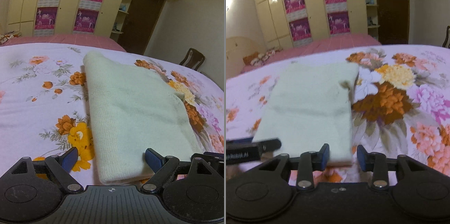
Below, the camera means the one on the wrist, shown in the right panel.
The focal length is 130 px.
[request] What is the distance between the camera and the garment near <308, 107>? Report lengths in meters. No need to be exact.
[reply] 0.22 m.
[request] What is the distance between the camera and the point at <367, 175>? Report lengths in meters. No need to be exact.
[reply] 0.15 m.
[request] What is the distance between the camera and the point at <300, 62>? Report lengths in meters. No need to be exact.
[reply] 0.45 m.
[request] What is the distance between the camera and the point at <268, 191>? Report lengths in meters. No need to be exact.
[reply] 0.04 m.
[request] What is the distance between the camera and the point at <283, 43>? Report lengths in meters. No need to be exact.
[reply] 2.14 m.
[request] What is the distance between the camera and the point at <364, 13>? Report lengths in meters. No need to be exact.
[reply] 1.81 m.
